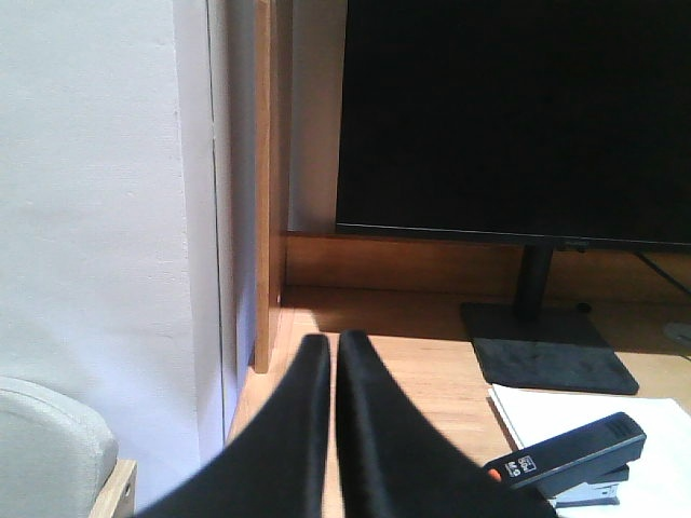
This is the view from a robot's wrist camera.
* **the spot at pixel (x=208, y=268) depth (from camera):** 0.612 m
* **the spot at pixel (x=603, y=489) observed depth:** 0.432 m
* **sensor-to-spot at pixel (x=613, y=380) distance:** 0.594 m
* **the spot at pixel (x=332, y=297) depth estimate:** 0.752 m
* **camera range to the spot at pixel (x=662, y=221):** 0.587 m
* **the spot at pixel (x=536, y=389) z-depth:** 0.586 m
